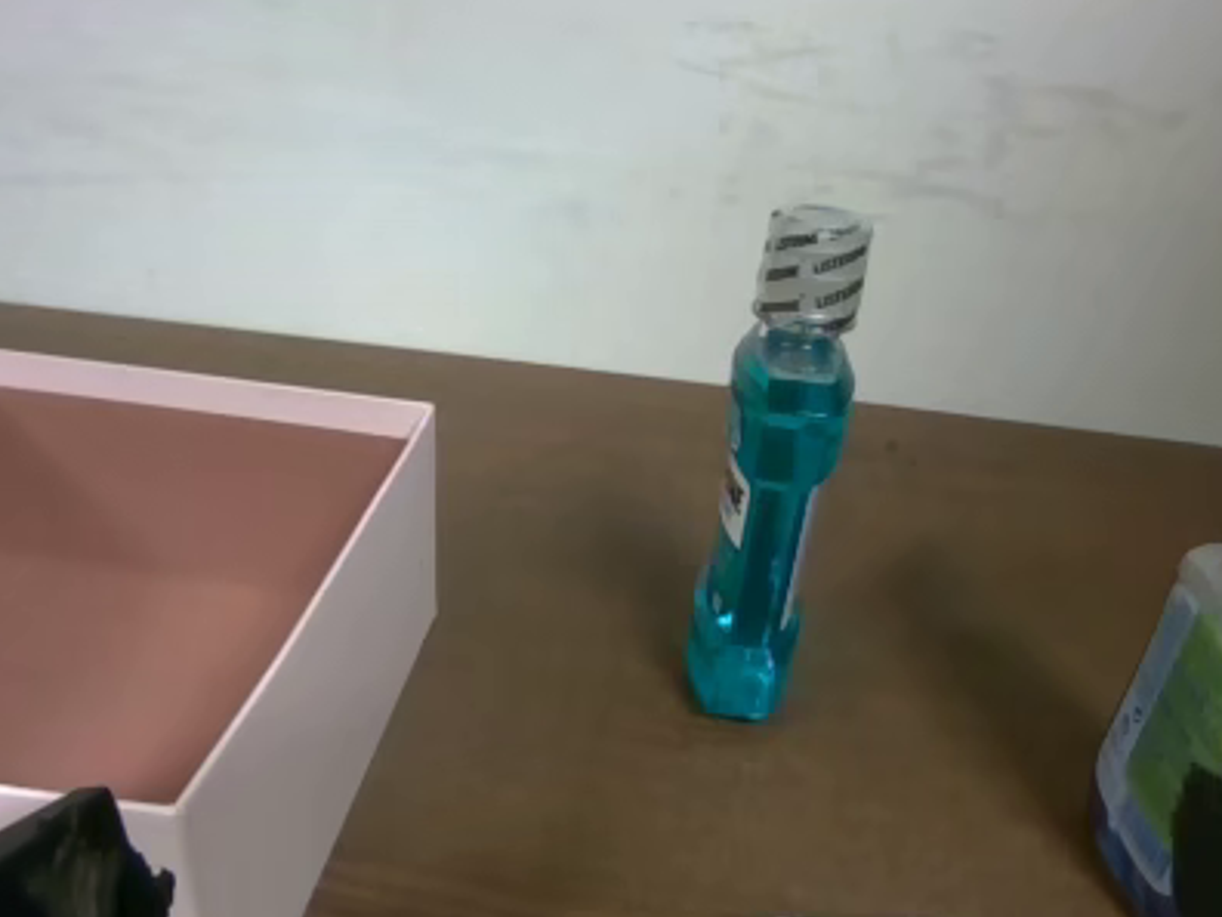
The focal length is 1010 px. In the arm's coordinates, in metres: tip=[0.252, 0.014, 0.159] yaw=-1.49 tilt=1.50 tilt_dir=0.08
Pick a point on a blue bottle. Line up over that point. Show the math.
Blue bottle: pixel (788, 368)
Going straight down, the gripper lands: below the picture
Gap right in the picture ≈ 0.054 m
Gap up in the picture ≈ 0.212 m
Picture right, in the arm's axes = (cos(yaw), sin(yaw)) = (cos(-1.49), sin(-1.49)) = (0.081, -0.997)
Picture up, in the arm's axes = (-sin(yaw), cos(yaw)) = (0.997, 0.081)
Move = gap right × picture right + gap up × picture up = 0.054 × (0.081, -0.997) + 0.212 × (0.997, 0.081) = (0.216, -0.037) m
Target = tip + move = (0.252, 0.014) + (0.216, -0.037) = (0.468, -0.023) m
Distance to move = √(0.216² + (-0.037)²) = 0.219 m
Already lined up (within 0.02 m)? 0.219 ≥ 0.02, so no
